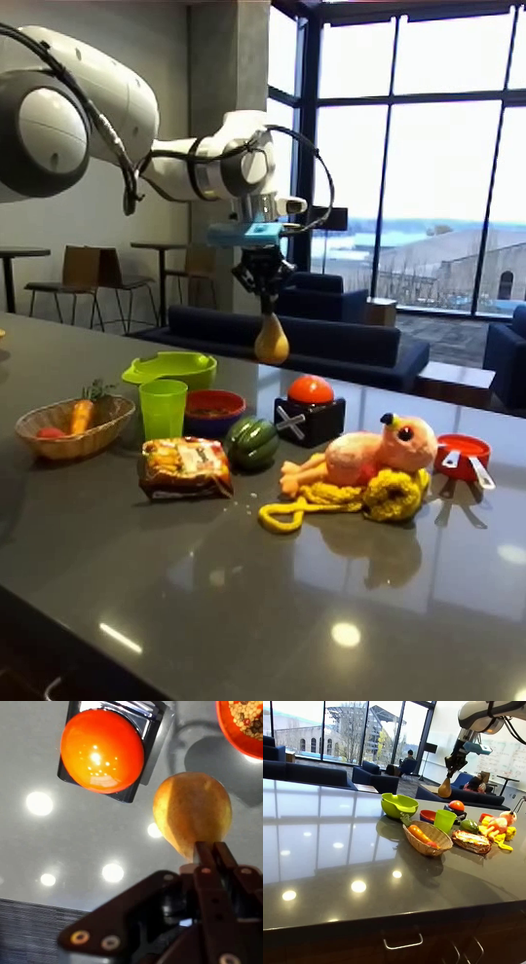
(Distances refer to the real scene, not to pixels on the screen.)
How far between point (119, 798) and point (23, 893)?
0.372m

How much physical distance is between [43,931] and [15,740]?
2267 mm

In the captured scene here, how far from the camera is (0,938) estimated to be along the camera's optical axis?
8.220 feet

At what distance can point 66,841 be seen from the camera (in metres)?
0.488

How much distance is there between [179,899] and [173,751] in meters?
0.287

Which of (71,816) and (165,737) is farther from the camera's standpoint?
(71,816)

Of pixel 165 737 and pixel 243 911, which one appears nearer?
pixel 243 911

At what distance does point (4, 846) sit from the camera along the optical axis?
0.518 metres

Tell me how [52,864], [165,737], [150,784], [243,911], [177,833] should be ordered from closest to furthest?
[243,911]
[177,833]
[165,737]
[150,784]
[52,864]

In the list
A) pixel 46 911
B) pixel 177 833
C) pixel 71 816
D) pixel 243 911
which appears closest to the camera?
pixel 243 911

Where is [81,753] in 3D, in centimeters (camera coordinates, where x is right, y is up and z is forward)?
(-4.7, 7.7, 26.8)

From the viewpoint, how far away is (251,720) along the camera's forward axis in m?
0.313

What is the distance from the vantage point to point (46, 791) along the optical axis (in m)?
0.437

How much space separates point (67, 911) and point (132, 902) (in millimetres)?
2215

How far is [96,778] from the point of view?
28.1cm

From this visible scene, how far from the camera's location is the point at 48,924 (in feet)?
7.546

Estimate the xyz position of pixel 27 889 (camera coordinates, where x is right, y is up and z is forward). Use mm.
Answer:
(-210, -116, 579)

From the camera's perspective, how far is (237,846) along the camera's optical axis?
0.431 meters

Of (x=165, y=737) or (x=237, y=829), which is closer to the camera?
(x=165, y=737)

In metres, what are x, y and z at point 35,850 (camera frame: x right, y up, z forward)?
(-0.172, -0.032, 0.511)

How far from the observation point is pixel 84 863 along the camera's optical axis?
51.1cm

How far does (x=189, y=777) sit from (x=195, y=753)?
0.616 ft

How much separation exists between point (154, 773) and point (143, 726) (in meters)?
0.112
